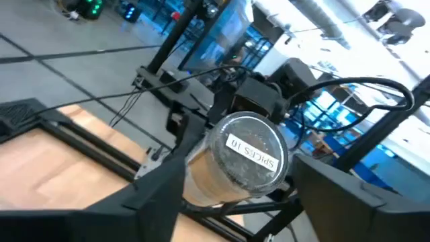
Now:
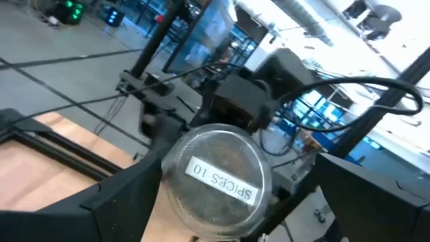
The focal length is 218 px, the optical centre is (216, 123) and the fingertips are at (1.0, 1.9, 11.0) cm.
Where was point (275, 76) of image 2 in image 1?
[287, 82]
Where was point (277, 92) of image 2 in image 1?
[288, 93]
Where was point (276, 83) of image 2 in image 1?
[288, 87]
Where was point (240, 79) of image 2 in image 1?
[257, 82]
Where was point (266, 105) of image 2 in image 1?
[278, 104]
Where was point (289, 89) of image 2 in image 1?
[298, 90]
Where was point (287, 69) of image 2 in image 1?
[298, 76]
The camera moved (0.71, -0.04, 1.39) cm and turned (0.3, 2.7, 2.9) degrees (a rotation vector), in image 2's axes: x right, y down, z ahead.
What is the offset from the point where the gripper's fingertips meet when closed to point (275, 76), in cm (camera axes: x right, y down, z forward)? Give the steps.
Match in image 1: (287, 82)
Lens distortion: small
Corrected for the turn = (287, 82) rotated by (-0.3, -2.7, -2.9) degrees = (274, 81)
Shift in y = 81 − 76 = 5 px, too small to triangulate
Depth ≈ 25.1 cm
Right of the camera = (x − centre x) × depth / focal length = (275 − 216) × 25.1 / 218 = 6.8 cm
Down from the camera = (y − centre y) × depth / focal length = (76 − 123) × 25.1 / 218 = -5.4 cm
From the fingertips = (right, down, depth) − fingertips = (6.8, -5.4, 25.1) − (1.0, 1.9, 11.0) = (5.8, -7.3, 14.1) cm
Between the fingers? no
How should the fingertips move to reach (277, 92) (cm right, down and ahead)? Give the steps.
Match in image 1: (288, 93)
Lens distortion: small
Corrected for the turn = (288, 93) rotated by (-0.3, -2.7, -2.9) degrees = (275, 91)
Shift in x = 275 − 277 = -2 px, too small to triangulate
Depth ≈ 25.9 cm
Right of the camera = (x − centre x) × depth / focal length = (277 − 216) × 25.9 / 218 = 7.2 cm
Down from the camera = (y − centre y) × depth / focal length = (92 − 123) × 25.9 / 218 = -3.7 cm
From the fingertips = (right, down, depth) − fingertips = (7.2, -3.7, 25.9) − (1.0, 1.9, 11.0) = (6.2, -5.6, 14.9) cm
Between the fingers? no
